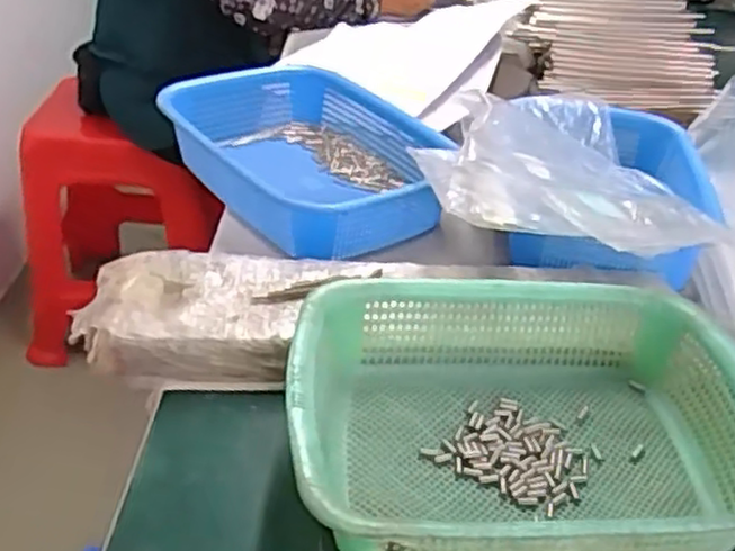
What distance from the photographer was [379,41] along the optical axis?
1220 millimetres

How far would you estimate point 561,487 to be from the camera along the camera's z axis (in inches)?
20.27

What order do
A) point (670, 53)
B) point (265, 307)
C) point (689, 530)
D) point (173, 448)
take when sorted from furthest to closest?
point (670, 53) → point (265, 307) → point (173, 448) → point (689, 530)

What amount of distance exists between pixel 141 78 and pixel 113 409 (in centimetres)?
67.0

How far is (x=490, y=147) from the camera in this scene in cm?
68.7

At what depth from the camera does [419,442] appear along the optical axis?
54.0 centimetres

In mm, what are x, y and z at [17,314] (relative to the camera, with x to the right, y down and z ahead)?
(-692, 78, 1705)

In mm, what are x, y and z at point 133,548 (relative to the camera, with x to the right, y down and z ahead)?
(-133, 158, 481)

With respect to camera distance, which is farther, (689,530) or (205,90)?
(205,90)

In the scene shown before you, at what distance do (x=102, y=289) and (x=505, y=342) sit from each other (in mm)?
301

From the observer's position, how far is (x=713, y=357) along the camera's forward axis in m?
0.537

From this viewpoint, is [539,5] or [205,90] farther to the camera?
[539,5]

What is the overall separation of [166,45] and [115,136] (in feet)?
0.737

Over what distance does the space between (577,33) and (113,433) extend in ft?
3.856

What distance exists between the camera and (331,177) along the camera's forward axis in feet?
2.750

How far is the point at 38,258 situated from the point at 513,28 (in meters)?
1.013

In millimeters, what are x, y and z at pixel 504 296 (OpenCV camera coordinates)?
(101, 15, 575)

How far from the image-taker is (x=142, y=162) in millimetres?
1459

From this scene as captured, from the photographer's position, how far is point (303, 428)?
43.9cm

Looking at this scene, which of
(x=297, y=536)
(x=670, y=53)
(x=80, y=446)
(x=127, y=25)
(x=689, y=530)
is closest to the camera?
(x=689, y=530)

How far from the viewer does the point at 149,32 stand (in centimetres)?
133.0

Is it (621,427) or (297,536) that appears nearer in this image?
(297,536)

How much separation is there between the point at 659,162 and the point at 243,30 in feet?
2.189
